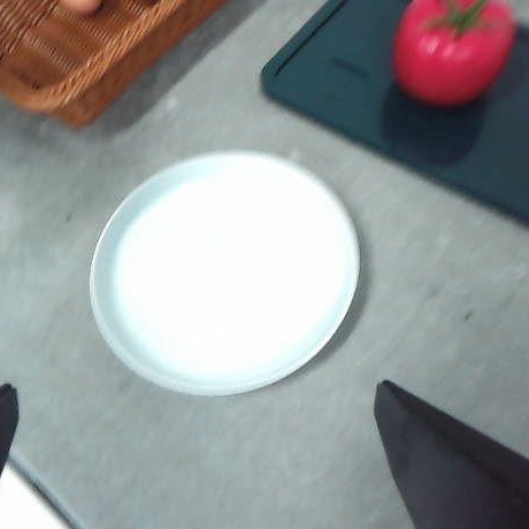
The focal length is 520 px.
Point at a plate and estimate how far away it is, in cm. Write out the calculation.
Position in the image: (223, 271)
Endpoints: (89, 273), (359, 273)
Size in pixels = 359 - 89 = 270 px
True size ≈ 18.8 cm
Depth = focal length × true size / size in pixels = 520 × 18.8 / 270 = 36.2 cm
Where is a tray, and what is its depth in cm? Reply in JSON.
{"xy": [498, 138], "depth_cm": 37.3}
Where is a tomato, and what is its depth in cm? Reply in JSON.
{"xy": [453, 50], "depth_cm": 34.3}
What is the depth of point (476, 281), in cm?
33.6
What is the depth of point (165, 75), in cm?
47.4
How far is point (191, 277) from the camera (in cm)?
37.5
